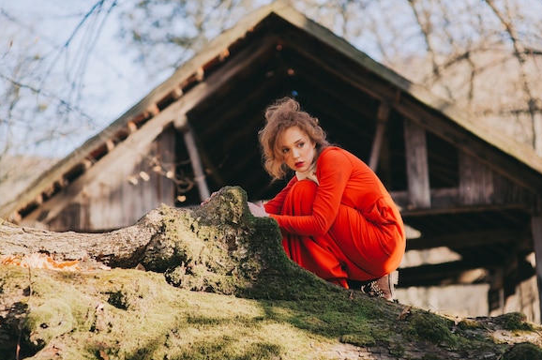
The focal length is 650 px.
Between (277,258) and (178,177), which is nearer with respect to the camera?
(277,258)

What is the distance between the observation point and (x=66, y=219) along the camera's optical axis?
845cm

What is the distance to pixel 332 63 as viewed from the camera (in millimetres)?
8546

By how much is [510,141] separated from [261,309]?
5.34 metres

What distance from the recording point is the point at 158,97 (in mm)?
8206

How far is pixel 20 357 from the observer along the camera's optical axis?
253 centimetres

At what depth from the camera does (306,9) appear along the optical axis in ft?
65.9

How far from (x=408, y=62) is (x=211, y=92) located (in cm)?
1529

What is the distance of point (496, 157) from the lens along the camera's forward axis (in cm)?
794

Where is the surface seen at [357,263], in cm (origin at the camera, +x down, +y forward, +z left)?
(52, 406, -54)

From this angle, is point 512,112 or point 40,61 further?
point 512,112

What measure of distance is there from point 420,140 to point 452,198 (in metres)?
0.84

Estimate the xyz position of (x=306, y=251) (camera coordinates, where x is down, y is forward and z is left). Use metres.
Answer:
(0.43, 3.95, -0.21)

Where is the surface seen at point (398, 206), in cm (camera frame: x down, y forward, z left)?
(34, 824, -162)

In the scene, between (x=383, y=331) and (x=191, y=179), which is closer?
(x=383, y=331)

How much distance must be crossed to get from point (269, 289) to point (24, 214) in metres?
6.01

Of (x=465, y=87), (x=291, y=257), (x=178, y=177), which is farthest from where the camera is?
(x=465, y=87)

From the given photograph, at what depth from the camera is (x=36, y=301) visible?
2.61 metres

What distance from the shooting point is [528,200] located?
26.1ft

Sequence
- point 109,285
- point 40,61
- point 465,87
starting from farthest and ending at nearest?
1. point 465,87
2. point 40,61
3. point 109,285

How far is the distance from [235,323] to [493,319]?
4.70 ft

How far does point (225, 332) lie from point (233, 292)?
1.25ft

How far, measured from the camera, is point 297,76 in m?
10.1
